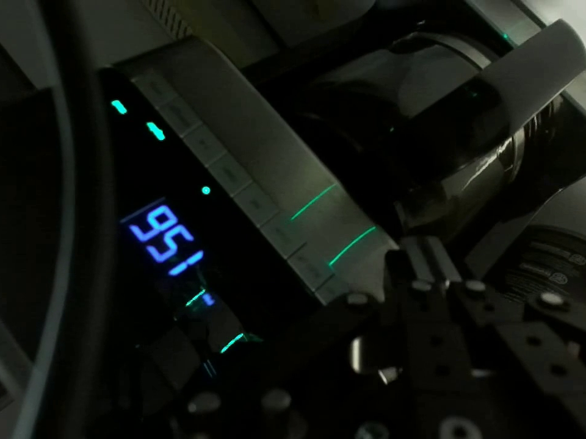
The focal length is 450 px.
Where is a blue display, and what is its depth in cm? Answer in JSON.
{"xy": [160, 217], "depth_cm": 16.3}
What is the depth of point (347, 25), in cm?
34.2
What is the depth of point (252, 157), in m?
0.184
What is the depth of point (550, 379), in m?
0.085
